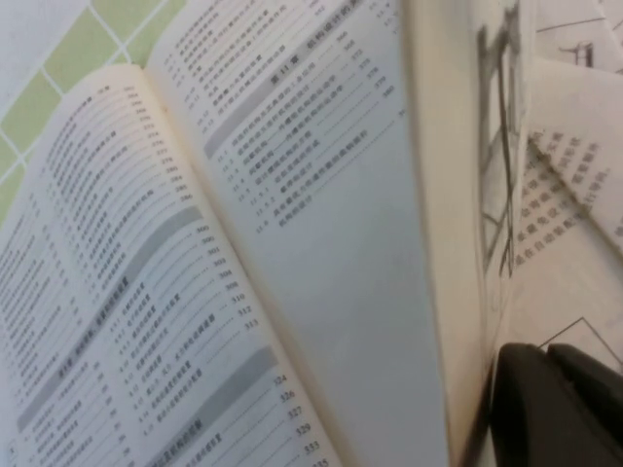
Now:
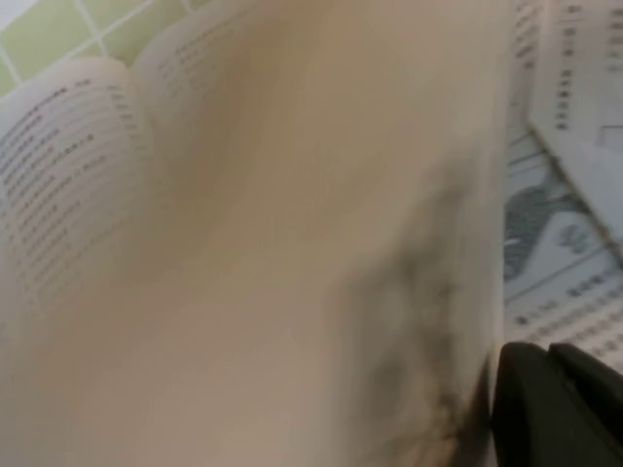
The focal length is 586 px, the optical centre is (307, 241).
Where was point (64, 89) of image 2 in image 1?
[90, 98]
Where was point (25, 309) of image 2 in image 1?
[85, 283]
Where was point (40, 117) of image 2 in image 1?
[75, 125]
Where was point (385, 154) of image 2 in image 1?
[347, 100]
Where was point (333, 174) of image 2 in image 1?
[308, 127]
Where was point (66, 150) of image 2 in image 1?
[98, 148]
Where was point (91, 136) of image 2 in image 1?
[115, 133]
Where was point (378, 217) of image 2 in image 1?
[347, 158]
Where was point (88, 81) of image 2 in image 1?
[107, 87]
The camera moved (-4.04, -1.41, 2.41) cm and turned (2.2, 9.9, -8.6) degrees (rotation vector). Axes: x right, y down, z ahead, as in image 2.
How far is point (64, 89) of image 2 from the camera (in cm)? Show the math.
In image 1: (90, 98)
Lens distortion: small
Without the rotation = (90, 98) rotated by (-2.2, -9.9, 8.6) degrees = (-6, 70)
Shift in x = -6 − 64 = -70 px
Pixels from centre = -6 − 307 = -313 px
Depth = (focal length × move right − pixels from centre × move ahead) ÷ shift = (586 × (-4.04) − (-313) × 2.41) ÷ (-70) = (-2367.44 − (-754.33)) ÷ (-70) = -1613.11 ÷ (-70) = 23.0 cm
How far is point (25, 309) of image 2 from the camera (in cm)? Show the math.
In image 1: (85, 283)
Lens distortion: small
Without the rotation = (85, 283) rotated by (-2.2, -9.9, 8.6) degrees = (-47, 266)
Shift in x = -47 − 25 = -72 px
Pixels from centre = -47 − 307 = -354 px
Depth = (focal length × move right − pixels from centre × move ahead) ÷ shift = (586 × (-4.04) − (-354) × 2.41) ÷ (-72) = (-2367.44 − (-853.14)) ÷ (-72) = -1514.3 ÷ (-72) = 21.0 cm
